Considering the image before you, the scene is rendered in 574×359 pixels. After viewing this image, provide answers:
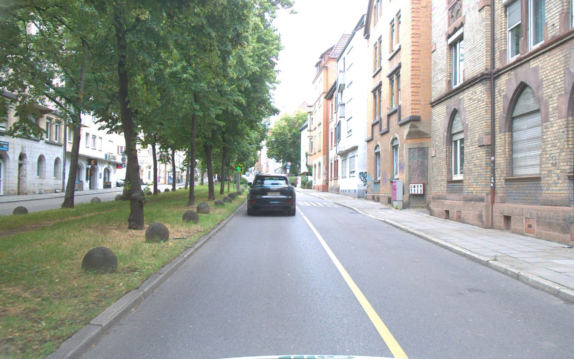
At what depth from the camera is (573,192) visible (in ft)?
36.7

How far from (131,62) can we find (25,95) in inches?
184

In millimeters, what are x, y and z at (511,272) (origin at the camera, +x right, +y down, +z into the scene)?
(3857, 1613, 8476)

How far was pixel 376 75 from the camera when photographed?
102 ft

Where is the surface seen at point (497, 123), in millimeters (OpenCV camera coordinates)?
(6410, -1585, 14997)

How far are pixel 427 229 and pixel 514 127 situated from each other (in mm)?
3855

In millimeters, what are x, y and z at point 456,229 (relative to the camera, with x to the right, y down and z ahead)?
(4929, 1516, 14435)

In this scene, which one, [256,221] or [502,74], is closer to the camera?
[502,74]

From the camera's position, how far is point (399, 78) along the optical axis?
2617 centimetres

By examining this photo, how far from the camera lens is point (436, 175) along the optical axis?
65.3 ft

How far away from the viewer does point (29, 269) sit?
6.83 m

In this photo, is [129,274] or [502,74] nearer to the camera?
[129,274]

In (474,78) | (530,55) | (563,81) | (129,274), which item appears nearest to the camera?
(129,274)

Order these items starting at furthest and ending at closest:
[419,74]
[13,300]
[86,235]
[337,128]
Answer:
1. [337,128]
2. [419,74]
3. [86,235]
4. [13,300]

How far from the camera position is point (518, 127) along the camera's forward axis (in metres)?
14.1

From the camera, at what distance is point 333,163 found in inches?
1937

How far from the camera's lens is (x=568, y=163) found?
11394 mm

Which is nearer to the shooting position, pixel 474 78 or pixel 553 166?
pixel 553 166

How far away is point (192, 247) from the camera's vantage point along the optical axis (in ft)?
32.2

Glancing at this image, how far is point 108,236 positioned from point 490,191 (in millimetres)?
11195

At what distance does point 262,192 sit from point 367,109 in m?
20.3

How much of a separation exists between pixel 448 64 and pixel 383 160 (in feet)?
36.2

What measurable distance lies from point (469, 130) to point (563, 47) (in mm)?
5123
